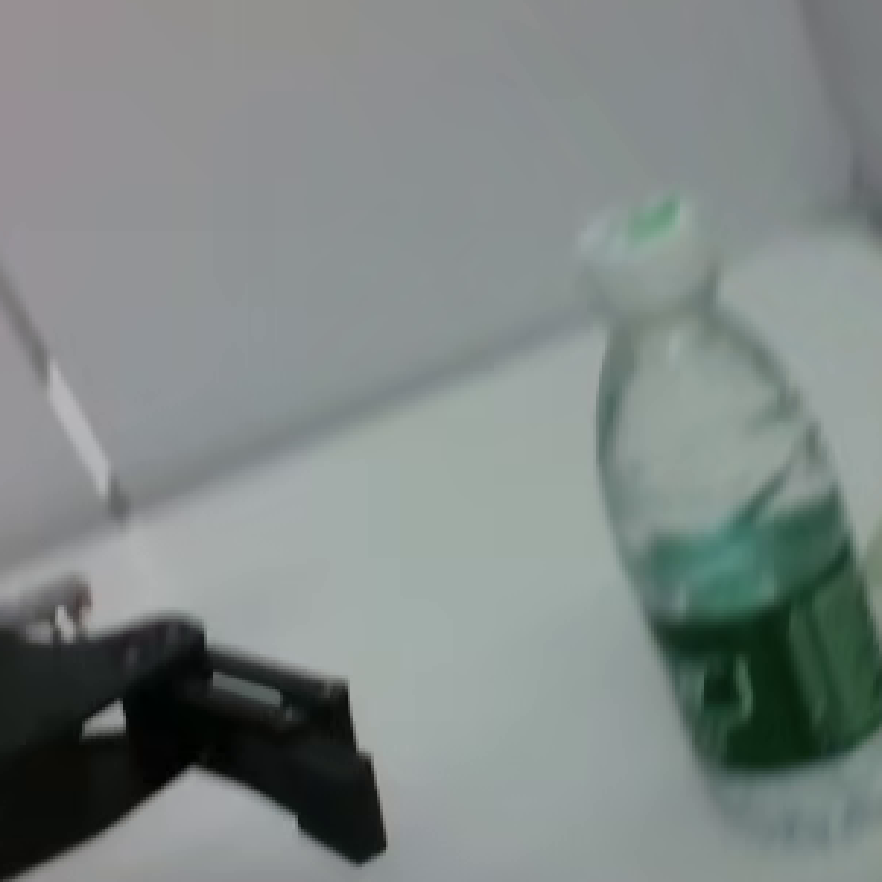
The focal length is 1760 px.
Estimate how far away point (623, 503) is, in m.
0.441
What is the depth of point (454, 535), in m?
0.714
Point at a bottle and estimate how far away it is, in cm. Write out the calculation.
Location: (722, 497)
Edges: (639, 208), (820, 839)
Size in pixels = sqrt((820 - 639)^2 + (839 - 208)^2) = 656 px
Real size ≈ 17.4 cm
Depth = focal length * real size / size in pixels = 1760 * 17.4 / 656 = 46.7 cm
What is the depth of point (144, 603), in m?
0.739
